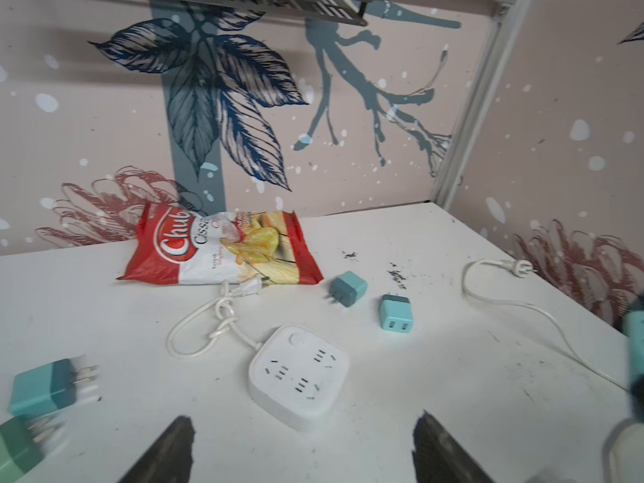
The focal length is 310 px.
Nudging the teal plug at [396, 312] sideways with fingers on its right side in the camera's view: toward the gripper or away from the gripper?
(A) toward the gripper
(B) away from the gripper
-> A
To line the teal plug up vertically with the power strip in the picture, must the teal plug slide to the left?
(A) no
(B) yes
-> B
